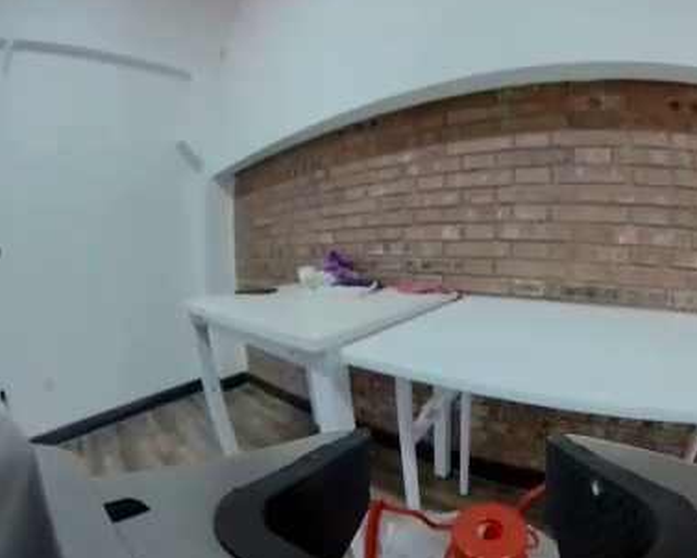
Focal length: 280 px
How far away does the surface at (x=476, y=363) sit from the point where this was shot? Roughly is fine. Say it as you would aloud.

Thirty-four centimetres.

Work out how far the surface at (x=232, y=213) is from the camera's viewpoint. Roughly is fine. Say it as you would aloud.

One hundred ninety-nine centimetres.

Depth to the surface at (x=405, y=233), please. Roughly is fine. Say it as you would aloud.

One hundred three centimetres.

